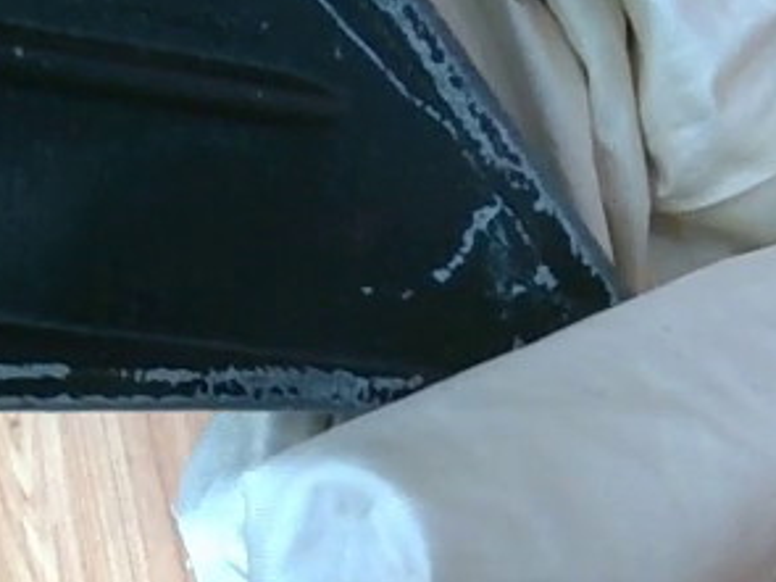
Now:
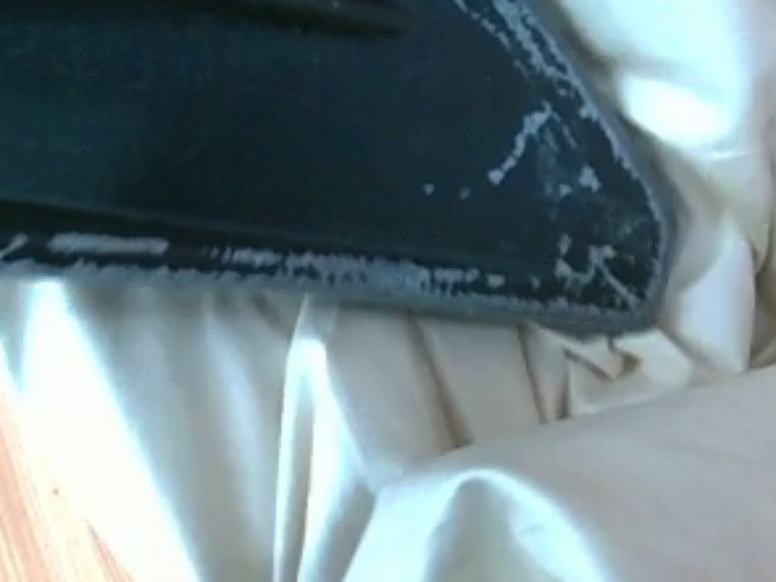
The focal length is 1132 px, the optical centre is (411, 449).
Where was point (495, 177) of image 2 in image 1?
moved
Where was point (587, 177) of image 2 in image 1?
moved
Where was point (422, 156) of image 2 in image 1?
moved
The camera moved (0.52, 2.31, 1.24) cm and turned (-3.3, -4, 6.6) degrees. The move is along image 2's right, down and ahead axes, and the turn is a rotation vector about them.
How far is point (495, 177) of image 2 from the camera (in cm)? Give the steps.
Same point in image 1: it moved, so can't triangulate
Estimated depth ≈ 10.1 cm
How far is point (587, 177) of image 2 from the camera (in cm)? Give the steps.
Same point in image 1: it moved, so can't triangulate
Estimated depth ≈ 10.4 cm
